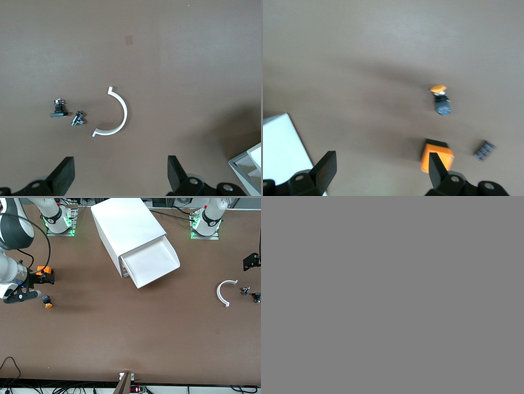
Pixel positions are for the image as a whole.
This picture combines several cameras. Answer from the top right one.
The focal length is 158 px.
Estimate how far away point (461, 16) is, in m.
0.394
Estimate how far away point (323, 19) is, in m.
0.417
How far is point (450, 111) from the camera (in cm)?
47.2
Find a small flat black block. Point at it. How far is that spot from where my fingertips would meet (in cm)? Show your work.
Where the fingertips would meet: pixel (383, 156), depth ~ 16.4 cm
Small flat black block: pixel (484, 150), depth ~ 49.1 cm
Ahead = object depth - fingertip depth = 49.1 - 16.4 = 32.7 cm
Right of the fingertips ~ 29.4 cm
Down from the fingertips ~ 10.3 cm
Straight-line distance = sqrt(ahead**2 + right**2 + down**2) = sqrt(32.7**2 + 29.4**2 + 10.3**2) = 45.2 cm
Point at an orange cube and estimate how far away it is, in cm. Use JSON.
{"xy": [445, 157], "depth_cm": 44.9}
